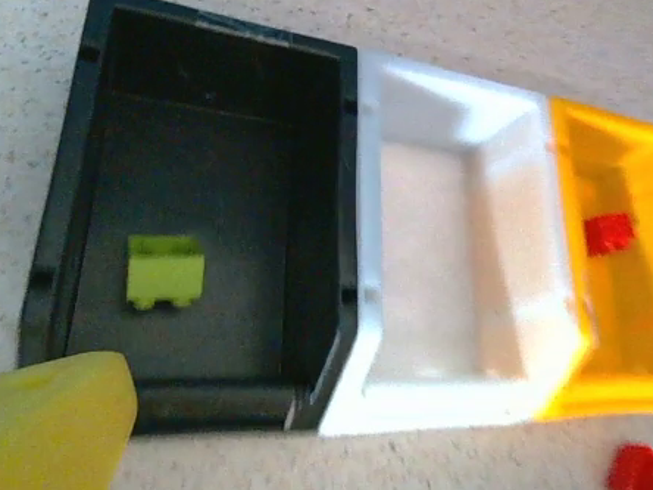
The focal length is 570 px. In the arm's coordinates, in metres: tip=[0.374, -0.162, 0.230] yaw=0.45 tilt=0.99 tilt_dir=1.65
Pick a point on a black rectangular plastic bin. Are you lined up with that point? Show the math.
Black rectangular plastic bin: pixel (209, 130)
Where the gripper would land, going straight down: (206, 409)
Gap right in the image ≈ -0.013 m
Gap up in the image ≈ 0.144 m
Image right, in the arm's axes = (cos(yaw), sin(yaw)) = (cos(0.45), sin(0.45)) = (0.900, 0.435)
Image up, in the arm's axes = (-sin(yaw), cos(yaw)) = (-0.435, 0.900)
Move = gap right × image right + gap up × image up = -0.013 × (0.900, 0.435) + 0.144 × (-0.435, 0.900) = (-0.074, 0.124) m
New position = tip + move = (0.374, -0.162) + (-0.074, 0.124) = (0.300, -0.038) m
Length of the move = √((-0.074)² + 0.124²) = 0.144 m
Lined up (within 0.02 m)? 0.144 ≥ 0.02, so no
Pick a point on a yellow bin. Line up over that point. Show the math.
Yellow bin: pixel (650, 306)
Where the gripper would land, going straight down: (206, 409)
Gap right in the image ≈ 0.283 m
Gap up in the image ≈ 0.071 m
Image right, in the arm's axes = (cos(yaw), sin(yaw)) = (cos(0.45), sin(0.45)) = (0.900, 0.435)
Image up, in the arm's axes = (-sin(yaw), cos(yaw)) = (-0.435, 0.900)
Move = gap right × image right + gap up × image up = 0.283 × (0.900, 0.435) + 0.071 × (-0.435, 0.900) = (0.224, 0.187) m
New position = tip + move = (0.374, -0.162) + (0.224, 0.187) = (0.598, 0.025) m
Length of the move = √(0.224² + 0.187²) = 0.292 m
Lined up already (within 0.02 m)? 0.292 ≥ 0.02, so no
